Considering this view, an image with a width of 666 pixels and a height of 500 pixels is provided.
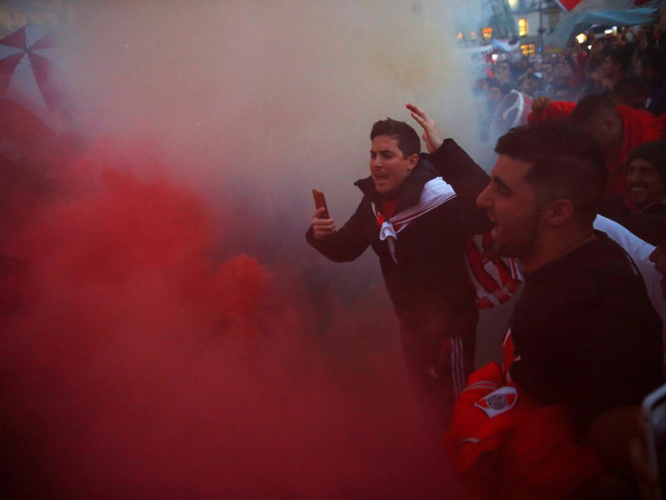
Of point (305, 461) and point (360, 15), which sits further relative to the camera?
point (360, 15)

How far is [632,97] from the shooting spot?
12.9 feet

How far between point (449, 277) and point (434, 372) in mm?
503

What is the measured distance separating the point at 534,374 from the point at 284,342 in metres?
2.00

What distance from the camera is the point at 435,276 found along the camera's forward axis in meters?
2.35

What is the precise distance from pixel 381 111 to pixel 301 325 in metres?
1.59

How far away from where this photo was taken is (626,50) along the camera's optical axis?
17.1 ft

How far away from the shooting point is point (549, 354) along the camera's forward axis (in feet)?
3.93

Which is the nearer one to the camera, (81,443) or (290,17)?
(81,443)

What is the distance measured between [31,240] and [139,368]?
2.87 feet

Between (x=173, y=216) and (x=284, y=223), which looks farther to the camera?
(x=284, y=223)

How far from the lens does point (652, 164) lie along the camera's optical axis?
8.40 ft

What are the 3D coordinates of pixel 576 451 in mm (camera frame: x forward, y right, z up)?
(1148, 585, -485)

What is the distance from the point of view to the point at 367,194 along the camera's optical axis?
2.50 meters

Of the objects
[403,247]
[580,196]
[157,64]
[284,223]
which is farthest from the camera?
[284,223]

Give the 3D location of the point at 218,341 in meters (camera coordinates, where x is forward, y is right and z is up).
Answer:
(2.79, -0.66, -0.53)

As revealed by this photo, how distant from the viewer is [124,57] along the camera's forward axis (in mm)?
2705

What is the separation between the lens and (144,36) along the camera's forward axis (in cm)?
273

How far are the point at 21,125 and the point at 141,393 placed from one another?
1533mm

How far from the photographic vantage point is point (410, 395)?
123 inches

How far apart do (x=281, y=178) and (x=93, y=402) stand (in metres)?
1.74

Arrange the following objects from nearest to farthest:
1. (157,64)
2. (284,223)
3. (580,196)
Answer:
(580,196) < (157,64) < (284,223)

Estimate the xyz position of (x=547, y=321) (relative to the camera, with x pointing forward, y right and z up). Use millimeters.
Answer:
(1209, 544, -181)
